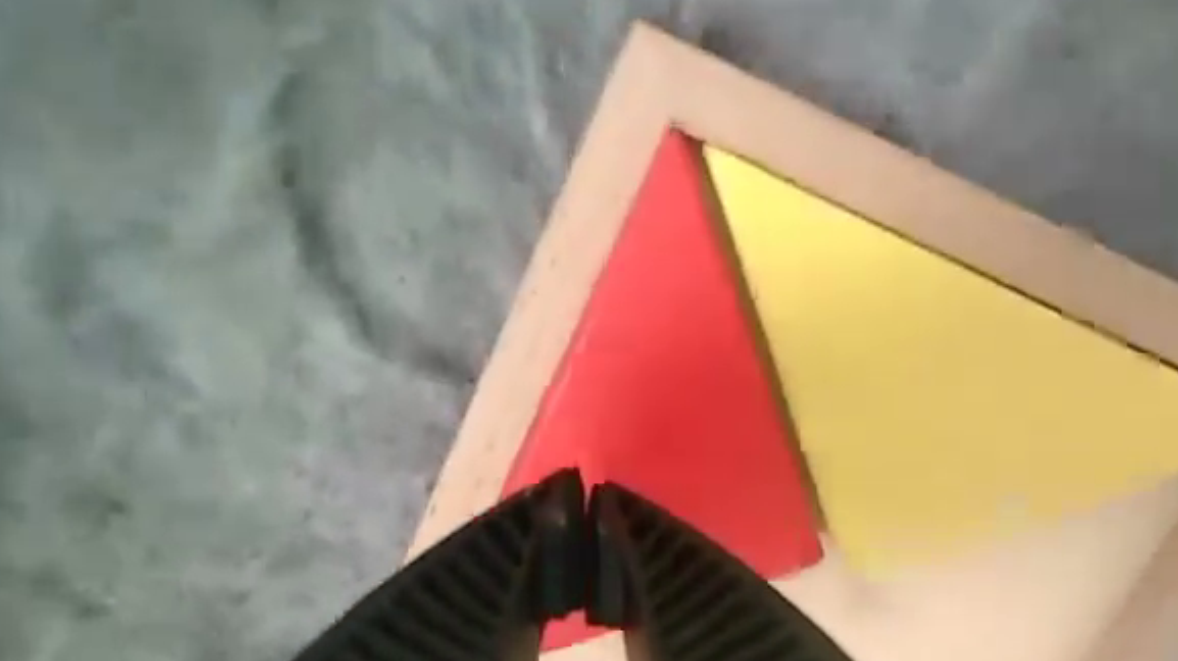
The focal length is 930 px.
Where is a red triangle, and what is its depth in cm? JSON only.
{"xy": [662, 404], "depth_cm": 13.4}
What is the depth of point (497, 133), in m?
0.133
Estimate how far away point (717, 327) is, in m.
0.130
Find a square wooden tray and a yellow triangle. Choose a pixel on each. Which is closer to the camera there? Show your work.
Square wooden tray: at (1029, 649), depth: about 15.7 cm
Yellow triangle: at (960, 415), depth: about 13.4 cm
Compare the depths: 13.4 < 15.7
Answer: yellow triangle
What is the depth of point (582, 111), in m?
0.131
